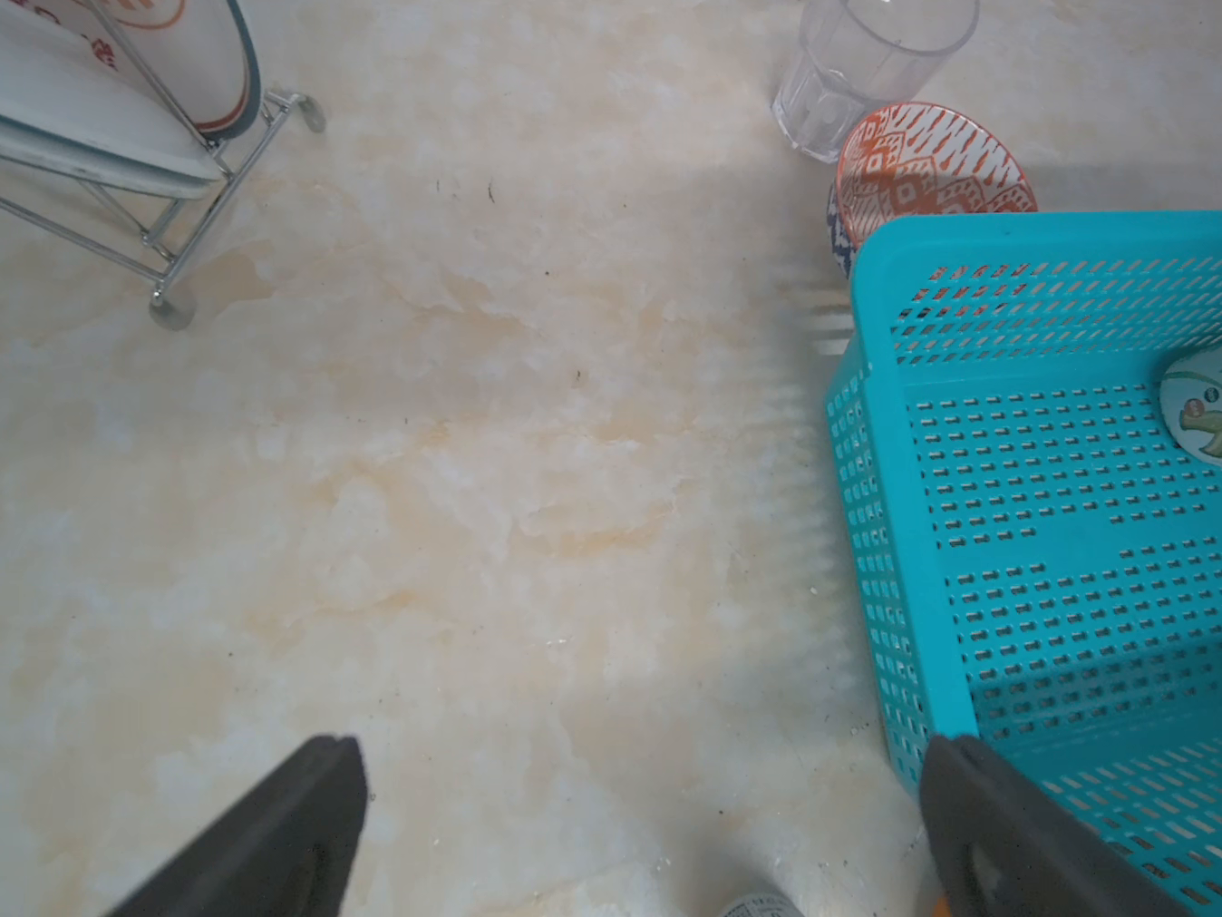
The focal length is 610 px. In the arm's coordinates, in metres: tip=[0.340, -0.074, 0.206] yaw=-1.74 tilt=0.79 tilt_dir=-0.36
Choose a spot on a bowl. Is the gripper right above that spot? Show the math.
Bowl: at (931, 156)
Where the gripper would land: (540, 653)
Offset right in the image ≈ 0.200 m
Offset up in the image ≈ 0.239 m
Image right, in the arm's axes = (cos(yaw), sin(yaw)) = (cos(-1.74), sin(-1.74)) = (-0.168, -0.986)
Image up, in the arm's axes = (-sin(yaw), cos(yaw)) = (0.986, -0.168)
Move = offset right × image right + offset up × image up = 0.200 × (-0.168, -0.986) + 0.239 × (0.986, -0.168) = (0.202, -0.237) m
Target = tip + move = (0.340, -0.074) + (0.202, -0.237) = (0.542, -0.311) m
Distance to move = √(0.202² + (-0.237)²) = 0.311 m
Lined up (within 0.02 m)? 0.311 ≥ 0.02, so no
